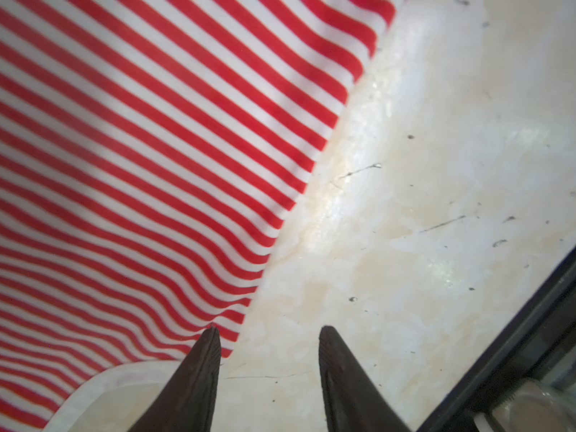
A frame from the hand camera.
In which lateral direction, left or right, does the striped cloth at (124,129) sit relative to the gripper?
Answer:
left
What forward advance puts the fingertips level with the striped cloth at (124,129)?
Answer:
0.042 metres
